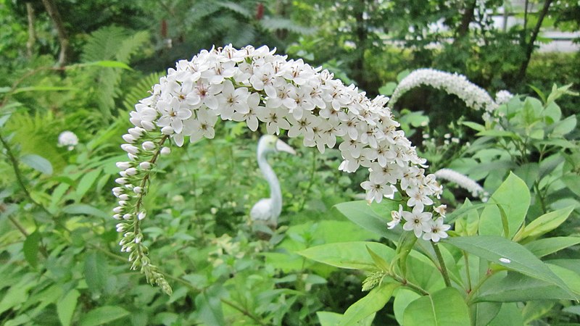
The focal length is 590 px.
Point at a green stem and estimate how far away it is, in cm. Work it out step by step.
Pixel: (441, 264)
Edge pixels: (433, 242), (449, 287)
Span in the image = √((449 - 433)² + (287 - 242)²) = 48 px
Physical span ≈ 2.5 cm
Distance from the camera = focal length × physical span / span in the image = 590 × 2.5 / 48 = 30.7 cm
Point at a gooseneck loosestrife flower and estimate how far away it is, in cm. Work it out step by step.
Pixel: (278, 109)
Edge pixels: (130, 129), (415, 149)
Span in the image = √((415 - 130)² + (149 - 129)²) = 286 px
Physical span ≈ 14.0 cm
Distance from the camera = focal length × physical span / span in the image = 590 × 14.0 / 286 = 28.9 cm
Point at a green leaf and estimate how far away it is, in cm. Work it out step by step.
Pixel: (508, 253)
Edge pixels: (447, 238), (573, 295)
Span in the image = √((573 - 447)² + (295 - 238)²) = 138 px
Physical span ≈ 6.5 cm
Distance from the camera = focal length × physical span / span in the image = 590 × 6.5 / 138 = 27.8 cm
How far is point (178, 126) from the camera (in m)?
0.283
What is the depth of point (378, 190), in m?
0.295
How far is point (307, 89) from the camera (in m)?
0.286
